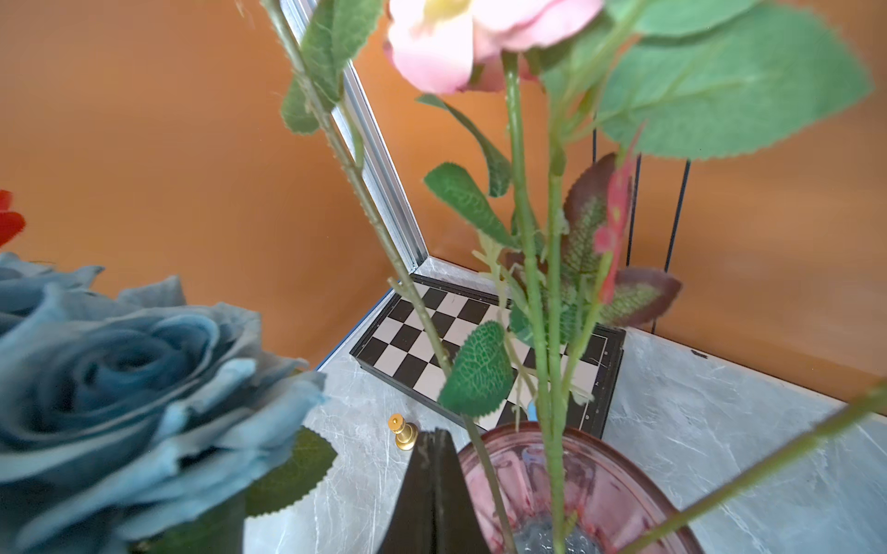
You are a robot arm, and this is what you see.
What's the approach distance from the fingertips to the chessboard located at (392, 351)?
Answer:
Approximately 27.0 cm.
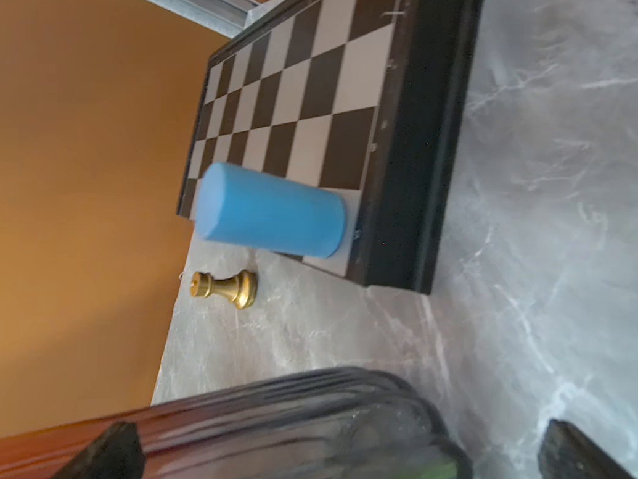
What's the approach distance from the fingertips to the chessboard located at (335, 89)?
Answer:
Approximately 15.3 cm.
